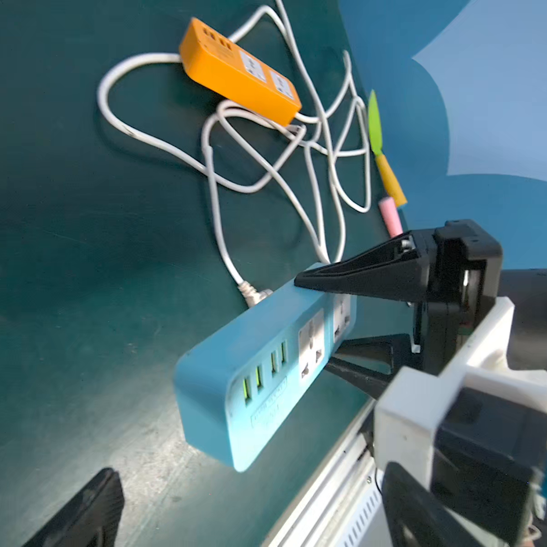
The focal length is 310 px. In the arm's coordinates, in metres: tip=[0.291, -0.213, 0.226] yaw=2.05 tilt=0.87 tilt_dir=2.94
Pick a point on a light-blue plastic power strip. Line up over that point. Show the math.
Light-blue plastic power strip: pixel (242, 379)
Where the gripper would land: (177, 431)
Offset right in the image ~ 0.016 m
Offset up in the image ~ 0.022 m
Image right, in the arm's axes = (cos(yaw), sin(yaw)) = (cos(2.05), sin(2.05)) = (-0.461, 0.887)
Image up, in the arm's axes = (-sin(yaw), cos(yaw)) = (-0.887, -0.461)
Move = offset right * image right + offset up * image up = 0.016 * (-0.461, 0.887) + 0.022 * (-0.887, -0.461) = (-0.027, 0.004) m
Target = tip + move = (0.291, -0.213) + (-0.027, 0.004) = (0.264, -0.209) m
Length of the move = sqrt((-0.027)**2 + 0.004**2) = 0.027 m
Lined up to begin with (within 0.02 m)? 0.027 >= 0.02, so no
